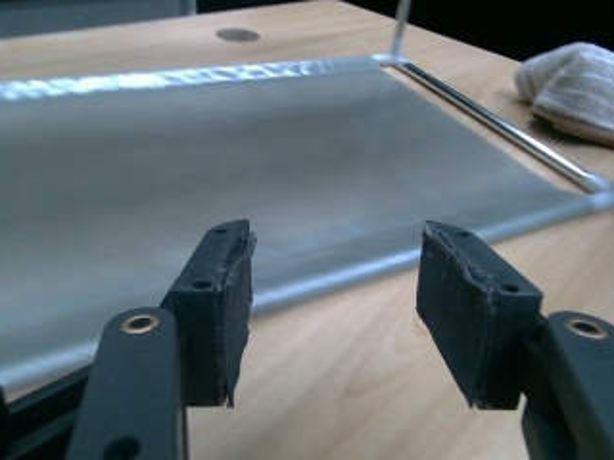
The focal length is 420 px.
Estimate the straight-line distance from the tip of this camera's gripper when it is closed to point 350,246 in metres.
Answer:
0.12

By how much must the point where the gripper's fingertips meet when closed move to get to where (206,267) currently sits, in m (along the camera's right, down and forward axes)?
(-0.027, 0.005, -0.031)

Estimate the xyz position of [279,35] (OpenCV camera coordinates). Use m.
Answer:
(-0.033, -0.230, 0.491)

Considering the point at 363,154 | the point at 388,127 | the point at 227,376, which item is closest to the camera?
the point at 227,376

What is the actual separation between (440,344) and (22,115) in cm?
32.3

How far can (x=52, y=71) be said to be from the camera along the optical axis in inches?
13.85

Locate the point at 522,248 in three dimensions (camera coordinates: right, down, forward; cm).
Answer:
(12.4, 1.0, 24.1)

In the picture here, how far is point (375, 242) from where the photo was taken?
9.08 inches

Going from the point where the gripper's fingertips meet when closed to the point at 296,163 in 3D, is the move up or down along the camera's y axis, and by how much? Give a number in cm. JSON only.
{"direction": "up", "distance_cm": 4.7}

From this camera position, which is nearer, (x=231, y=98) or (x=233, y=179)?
(x=233, y=179)

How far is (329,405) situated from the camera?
0.516 feet

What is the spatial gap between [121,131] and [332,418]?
0.24m

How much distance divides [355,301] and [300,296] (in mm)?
26

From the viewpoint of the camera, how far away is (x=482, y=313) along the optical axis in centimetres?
7.5

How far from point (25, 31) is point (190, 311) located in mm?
1716

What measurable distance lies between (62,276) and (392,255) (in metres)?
0.16

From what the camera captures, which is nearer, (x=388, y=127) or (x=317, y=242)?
(x=317, y=242)

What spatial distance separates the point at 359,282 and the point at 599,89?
0.26 meters

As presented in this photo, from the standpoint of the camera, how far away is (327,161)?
0.946 ft

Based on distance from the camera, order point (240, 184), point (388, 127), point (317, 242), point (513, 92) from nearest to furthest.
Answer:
point (317, 242)
point (240, 184)
point (388, 127)
point (513, 92)

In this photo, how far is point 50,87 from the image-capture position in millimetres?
326

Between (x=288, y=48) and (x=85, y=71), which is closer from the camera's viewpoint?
(x=85, y=71)

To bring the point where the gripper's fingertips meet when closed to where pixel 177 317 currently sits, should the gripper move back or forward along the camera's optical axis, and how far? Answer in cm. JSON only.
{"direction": "back", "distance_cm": 3.9}

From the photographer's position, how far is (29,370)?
0.500 feet

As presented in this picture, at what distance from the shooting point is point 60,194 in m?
0.23

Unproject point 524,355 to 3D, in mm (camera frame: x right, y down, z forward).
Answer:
(38, 22, 72)

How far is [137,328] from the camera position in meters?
0.07
